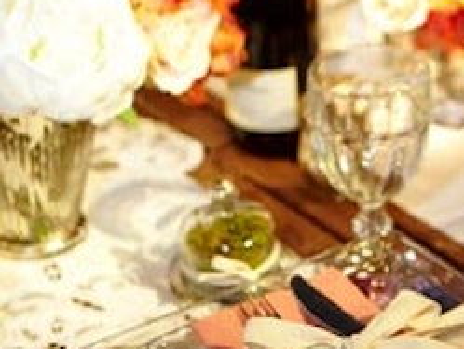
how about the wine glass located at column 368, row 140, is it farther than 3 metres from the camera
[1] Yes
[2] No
[2]
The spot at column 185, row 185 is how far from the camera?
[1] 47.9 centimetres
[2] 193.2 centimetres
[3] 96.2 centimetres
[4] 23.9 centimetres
[2]
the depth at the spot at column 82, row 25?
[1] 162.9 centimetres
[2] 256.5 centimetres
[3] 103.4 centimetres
[1]
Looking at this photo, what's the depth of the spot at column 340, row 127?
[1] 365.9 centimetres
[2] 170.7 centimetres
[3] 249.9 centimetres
[2]
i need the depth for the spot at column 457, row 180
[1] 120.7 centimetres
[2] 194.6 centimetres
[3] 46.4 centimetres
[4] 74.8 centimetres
[2]
